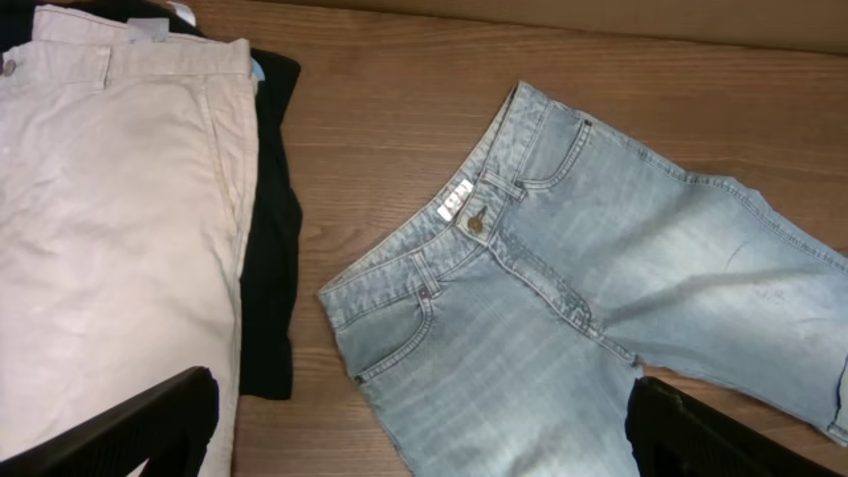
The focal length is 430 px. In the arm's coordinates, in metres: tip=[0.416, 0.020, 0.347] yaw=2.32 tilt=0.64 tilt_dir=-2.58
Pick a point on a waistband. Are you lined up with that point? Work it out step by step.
Waistband: pixel (457, 212)
Where the gripper would land, going straight down: (376, 330)
Gap right in the image: about 0.085 m
Gap up in the image: about 0.127 m
Image right, in the arm's axes = (cos(yaw), sin(yaw)) = (cos(2.32), sin(2.32)) = (-0.681, 0.732)
Image up, in the arm's axes = (-sin(yaw), cos(yaw)) = (-0.732, -0.681)
Move = gap right * image right + gap up * image up = 0.085 * (-0.681, 0.732) + 0.127 * (-0.732, -0.681) = (-0.151, -0.024) m
Target = tip + move = (0.416, 0.020) + (-0.151, -0.024) = (0.265, -0.004) m
Length of the move = sqrt((-0.151)^2 + (-0.024)^2) = 0.153 m
Lined up (within 0.02 m)? 0.153 >= 0.02, so no
